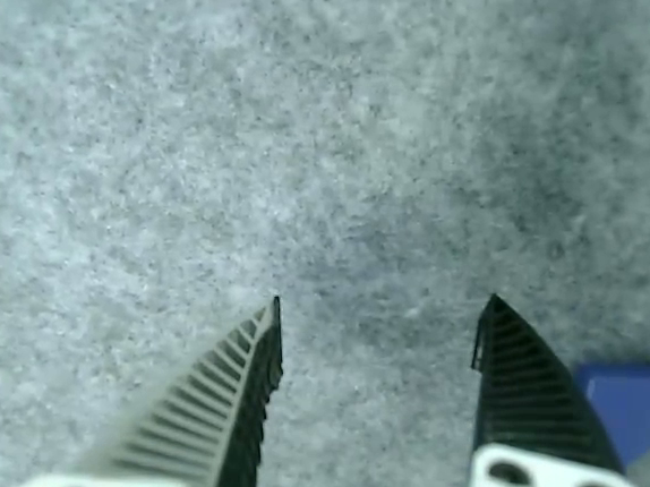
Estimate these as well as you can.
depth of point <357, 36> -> 11.8 cm.
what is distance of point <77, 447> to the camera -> 15.1 cm.
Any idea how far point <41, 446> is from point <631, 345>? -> 17.3 cm.
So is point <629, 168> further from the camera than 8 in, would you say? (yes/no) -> No.
